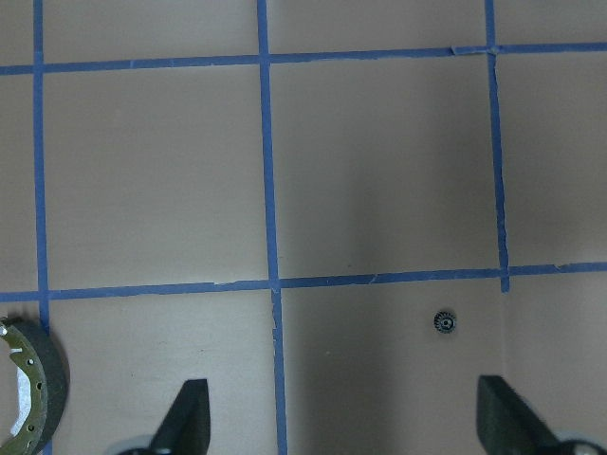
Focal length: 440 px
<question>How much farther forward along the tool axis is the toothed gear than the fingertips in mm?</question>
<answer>around 295 millimetres</answer>
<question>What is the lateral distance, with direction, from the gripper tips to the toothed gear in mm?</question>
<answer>right: 132 millimetres</answer>
